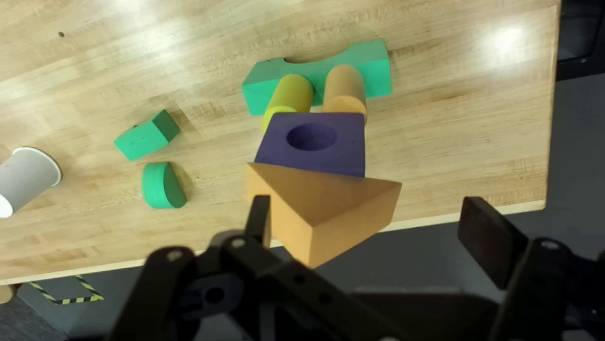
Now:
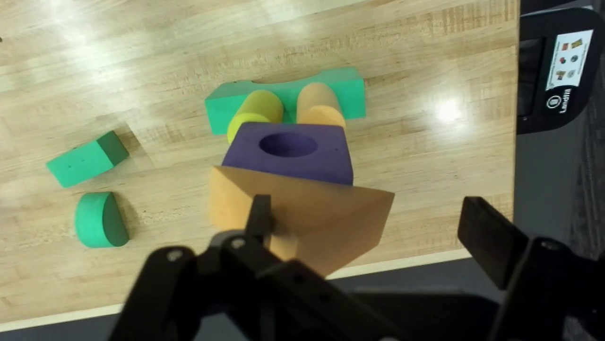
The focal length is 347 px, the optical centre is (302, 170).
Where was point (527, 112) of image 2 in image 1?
[587, 52]
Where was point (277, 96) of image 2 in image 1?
[306, 79]
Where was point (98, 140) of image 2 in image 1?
[153, 120]
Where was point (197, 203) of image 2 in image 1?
[242, 170]
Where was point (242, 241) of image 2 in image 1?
on the gripper
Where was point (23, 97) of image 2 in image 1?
[88, 84]
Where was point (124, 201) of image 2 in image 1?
[179, 169]
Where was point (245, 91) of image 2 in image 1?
[277, 73]
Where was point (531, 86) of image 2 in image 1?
[594, 21]
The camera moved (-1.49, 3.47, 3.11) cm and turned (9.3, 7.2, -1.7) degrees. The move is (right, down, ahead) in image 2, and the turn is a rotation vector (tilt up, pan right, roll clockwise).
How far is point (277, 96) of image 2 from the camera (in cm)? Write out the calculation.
In image 1: (306, 79)
Lens distortion: small
Without the rotation = (306, 79) rotated by (-9.3, -7.2, 1.7) degrees = (264, 136)
Shift in y = 136 − 96 = 40 px
Pixels from centre = 136 − 170 = -34 px
Depth = (focal length × move down − pixels from centre × move ahead) / shift = (347 × 3.47 − (-34) × 3.11) / 40 = (1204.09 − (-105.74)) / 40 = 1309.83 / 40 = 32.7 cm
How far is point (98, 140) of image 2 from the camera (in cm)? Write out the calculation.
In image 1: (153, 120)
Lens distortion: small
Without the rotation = (153, 120) rotated by (-9.3, -7.2, 1.7) degrees = (101, 170)
Shift in y = 170 − 140 = 30 px
Pixels from centre = 170 − 170 = 0 px
Depth = (focal length × move down − pixels from centre × move ahead) / shift = (347 × 3.47 − 0 × 3.11) / 30 = (1204.09 − 0) / 30 = 1204.09 / 30 = 40.1 cm
